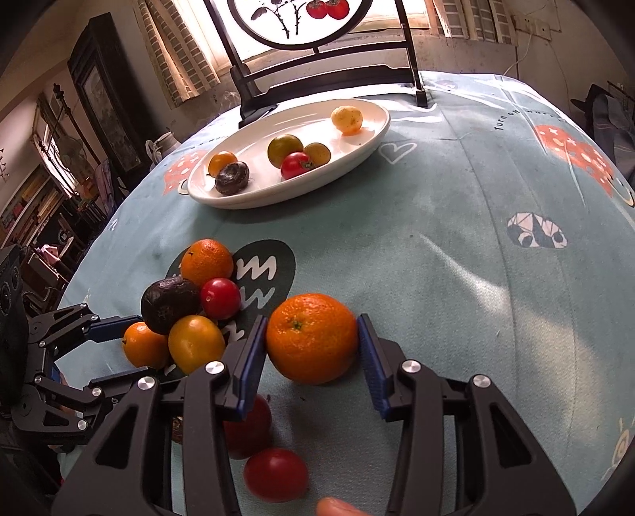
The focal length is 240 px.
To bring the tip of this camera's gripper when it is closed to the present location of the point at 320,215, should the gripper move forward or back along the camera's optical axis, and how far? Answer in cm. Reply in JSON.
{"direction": "forward", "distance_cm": 6.8}

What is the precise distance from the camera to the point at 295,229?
7.67 inches

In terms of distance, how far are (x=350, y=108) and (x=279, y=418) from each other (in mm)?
305

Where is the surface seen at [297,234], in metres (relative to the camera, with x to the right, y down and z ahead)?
(-0.014, -0.019, 0.190)

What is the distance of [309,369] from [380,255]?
88 millimetres

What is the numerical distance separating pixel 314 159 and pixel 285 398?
19.6 centimetres

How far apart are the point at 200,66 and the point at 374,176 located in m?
1.19

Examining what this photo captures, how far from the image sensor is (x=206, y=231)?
236 millimetres

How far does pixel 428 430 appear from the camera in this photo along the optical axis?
47 mm

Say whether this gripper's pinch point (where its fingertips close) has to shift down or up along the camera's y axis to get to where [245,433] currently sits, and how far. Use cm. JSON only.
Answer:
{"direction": "down", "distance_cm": 4.1}

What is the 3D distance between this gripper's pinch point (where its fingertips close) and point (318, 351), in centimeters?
3.4

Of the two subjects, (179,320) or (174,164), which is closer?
(179,320)

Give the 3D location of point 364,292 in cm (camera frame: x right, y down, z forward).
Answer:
(2.9, 2.0, 14.1)

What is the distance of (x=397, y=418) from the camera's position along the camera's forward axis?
63 mm

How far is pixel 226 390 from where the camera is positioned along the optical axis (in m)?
0.07

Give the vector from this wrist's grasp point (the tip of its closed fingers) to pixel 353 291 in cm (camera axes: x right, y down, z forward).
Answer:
(2.2, -1.7, 1.5)

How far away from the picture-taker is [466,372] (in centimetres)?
9.2

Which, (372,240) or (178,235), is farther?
(178,235)

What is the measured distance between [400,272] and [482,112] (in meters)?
0.29

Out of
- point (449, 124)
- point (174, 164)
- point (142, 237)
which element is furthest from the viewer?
point (174, 164)

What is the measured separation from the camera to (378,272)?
0.482 ft

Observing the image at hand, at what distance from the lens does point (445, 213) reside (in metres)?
0.16

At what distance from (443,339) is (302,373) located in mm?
72

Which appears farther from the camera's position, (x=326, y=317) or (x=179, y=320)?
(x=179, y=320)

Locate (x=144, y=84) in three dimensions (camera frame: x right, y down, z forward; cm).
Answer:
(-108.7, -111.2, 96.2)

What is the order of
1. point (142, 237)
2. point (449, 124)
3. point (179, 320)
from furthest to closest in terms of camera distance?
point (142, 237) > point (449, 124) > point (179, 320)

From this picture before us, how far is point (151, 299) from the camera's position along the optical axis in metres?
0.12
